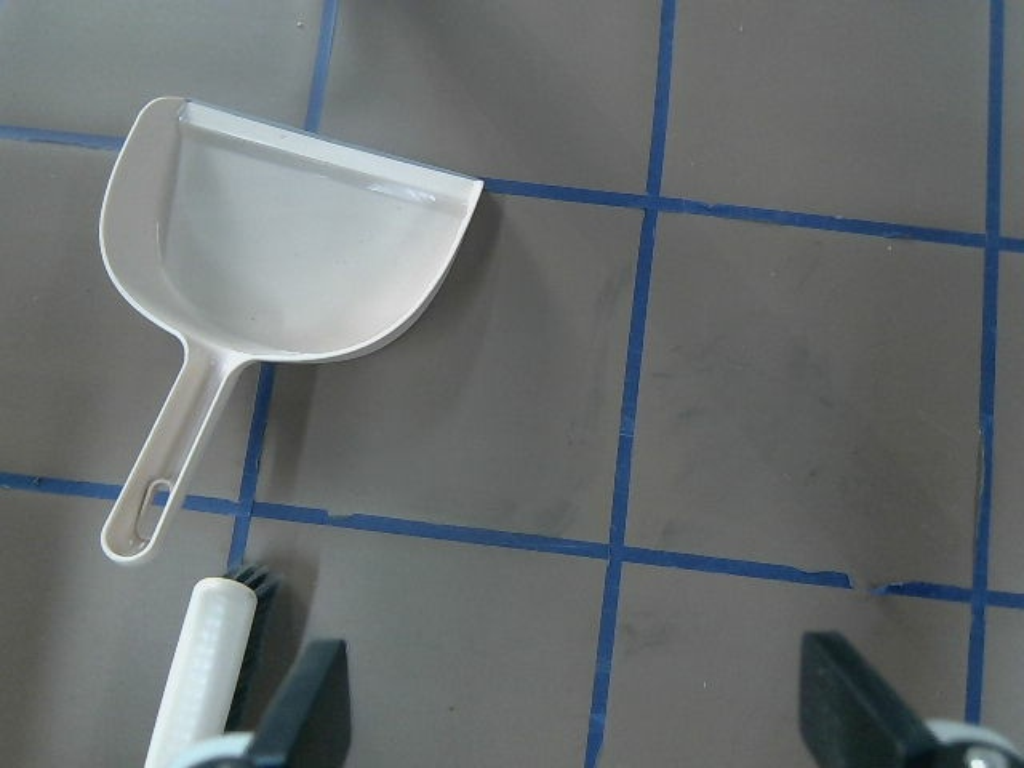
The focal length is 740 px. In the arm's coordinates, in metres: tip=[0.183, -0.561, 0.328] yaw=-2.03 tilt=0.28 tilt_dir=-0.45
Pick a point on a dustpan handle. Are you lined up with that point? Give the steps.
Dustpan handle: at (133, 535)
Going straight down, the gripper lands at: (539, 564)
Gap right in the picture ≈ -0.242 m
Gap up in the picture ≈ 0.023 m
Picture right, in the arm's axes = (cos(yaw), sin(yaw)) = (cos(-2.03), sin(-2.03)) = (-0.443, -0.896)
Picture up, in the arm's axes = (-sin(yaw), cos(yaw)) = (0.896, -0.443)
Move = gap right × picture right + gap up × picture up = -0.242 × (-0.443, -0.896) + 0.023 × (0.896, -0.443) = (0.128, 0.207) m
Goal = tip + move = (0.183, -0.561) + (0.128, 0.207) = (0.311, -0.354) m
Distance to move = √(0.128² + 0.207²) = 0.243 m
Lined up (within 0.02 m)? 0.243 ≥ 0.02, so no
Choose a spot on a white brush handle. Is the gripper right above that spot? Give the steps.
White brush handle: at (221, 607)
Going straight down, the gripper lands at: (539, 564)
Gap right in the picture ≈ -0.184 m
Gap up in the picture ≈ -0.018 m
Picture right, in the arm's axes = (cos(yaw), sin(yaw)) = (cos(-2.03), sin(-2.03)) = (-0.443, -0.896)
Picture up, in the arm's axes = (-sin(yaw), cos(yaw)) = (0.896, -0.443)
Move = gap right × picture right + gap up × picture up = -0.184 × (-0.443, -0.896) + (-0.018) × (0.896, -0.443) = (0.065, 0.173) m
Goal = tip + move = (0.183, -0.561) + (0.065, 0.173) = (0.248, -0.388) m
Distance to move = √(0.065² + 0.173²) = 0.185 m
Lined up (within 0.02 m)? 0.185 ≥ 0.02, so no
